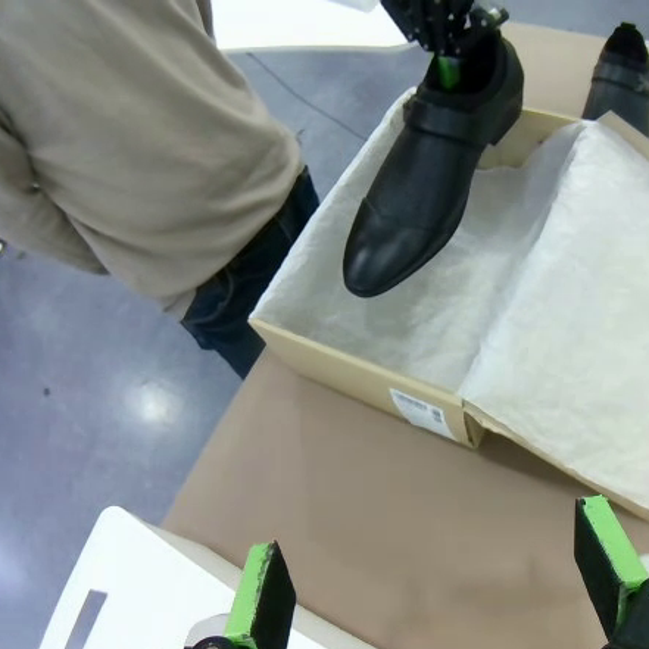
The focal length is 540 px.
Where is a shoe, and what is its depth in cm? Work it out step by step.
Pixel: (411, 209)
Edges: (393, 145), (469, 187)
Size in pixels = sqrt((469 - 393)^2 + (187 - 145)^2) = 87 px
True size: about 7.2 cm
Distance = focal length * true size / size in pixels = 540 * 7.2 / 87 = 44.7 cm
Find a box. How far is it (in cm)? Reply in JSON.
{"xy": [427, 405], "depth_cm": 43.1}
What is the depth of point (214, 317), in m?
0.786
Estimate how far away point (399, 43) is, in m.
0.818
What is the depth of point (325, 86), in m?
2.241
